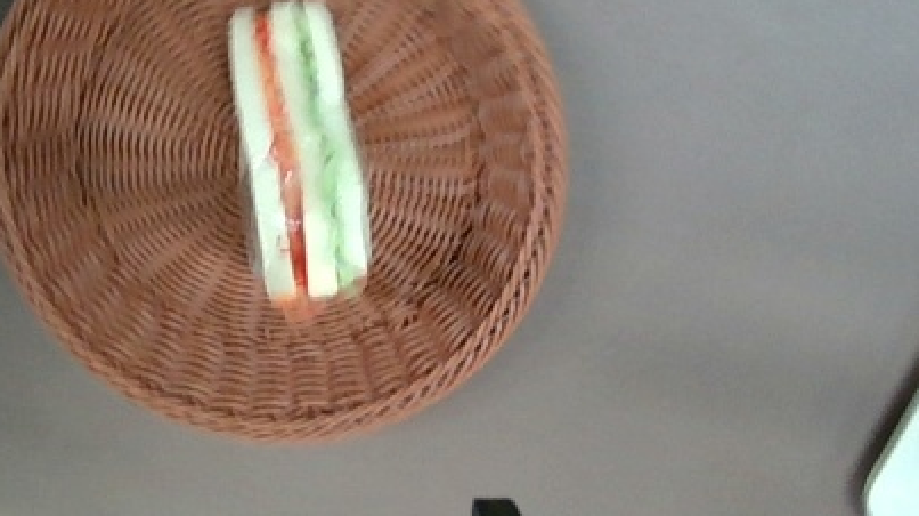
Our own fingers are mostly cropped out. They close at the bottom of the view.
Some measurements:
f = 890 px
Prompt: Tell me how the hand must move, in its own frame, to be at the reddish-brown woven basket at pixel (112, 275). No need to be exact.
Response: 11 centimetres left; 4 centimetres down; 33 centimetres forward

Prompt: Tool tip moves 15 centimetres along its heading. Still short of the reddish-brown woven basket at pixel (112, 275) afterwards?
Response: yep

